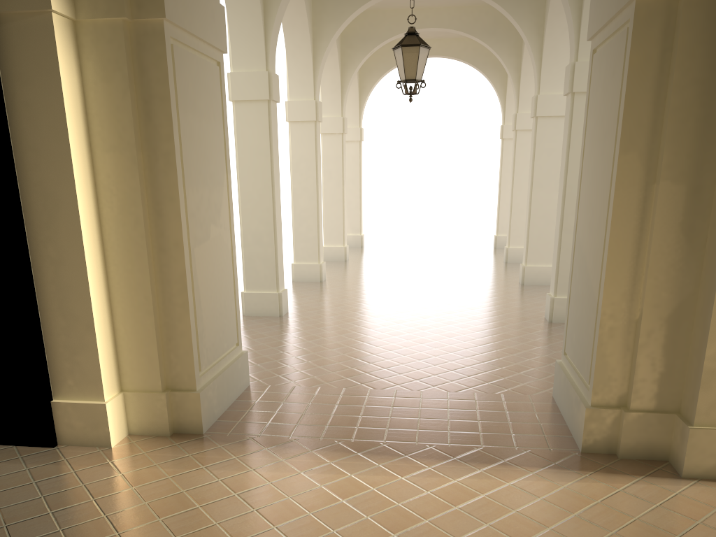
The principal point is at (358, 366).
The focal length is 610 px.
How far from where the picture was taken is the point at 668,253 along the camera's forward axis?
482 centimetres

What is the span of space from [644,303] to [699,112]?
4.74 ft

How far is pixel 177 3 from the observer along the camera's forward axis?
5.07m

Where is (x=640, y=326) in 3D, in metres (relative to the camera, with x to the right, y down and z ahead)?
(2.32, -0.33, 5.03)

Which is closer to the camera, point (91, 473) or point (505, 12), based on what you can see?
point (91, 473)

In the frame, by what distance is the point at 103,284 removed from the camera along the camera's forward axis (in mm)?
5433

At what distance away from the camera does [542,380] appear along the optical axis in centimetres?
740

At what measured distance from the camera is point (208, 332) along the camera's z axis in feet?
19.9

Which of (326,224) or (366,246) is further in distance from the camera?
(366,246)

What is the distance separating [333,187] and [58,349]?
43.7ft

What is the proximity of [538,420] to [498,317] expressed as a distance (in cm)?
478

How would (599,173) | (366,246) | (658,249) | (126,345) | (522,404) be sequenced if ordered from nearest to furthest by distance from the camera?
(658,249) → (599,173) → (126,345) → (522,404) → (366,246)

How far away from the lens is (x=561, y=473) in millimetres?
5057

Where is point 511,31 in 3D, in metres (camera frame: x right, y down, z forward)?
(3.99, -8.71, 15.92)

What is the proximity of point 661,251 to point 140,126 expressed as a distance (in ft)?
14.4

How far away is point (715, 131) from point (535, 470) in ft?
9.57

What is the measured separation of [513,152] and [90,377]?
14.4 m

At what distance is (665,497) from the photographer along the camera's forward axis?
15.3ft

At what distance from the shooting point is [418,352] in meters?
8.63

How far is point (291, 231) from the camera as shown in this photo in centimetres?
2884

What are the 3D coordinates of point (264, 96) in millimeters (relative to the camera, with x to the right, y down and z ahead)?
(-1502, -4346, 9855)

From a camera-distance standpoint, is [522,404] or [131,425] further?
[522,404]

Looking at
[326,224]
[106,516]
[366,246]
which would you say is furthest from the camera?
[366,246]
